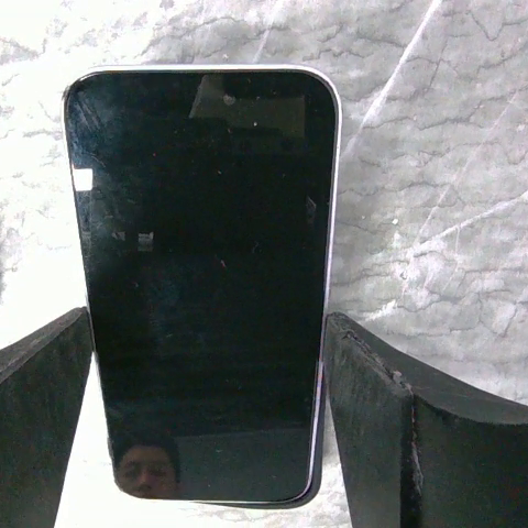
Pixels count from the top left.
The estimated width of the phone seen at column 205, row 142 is 73 millimeters.
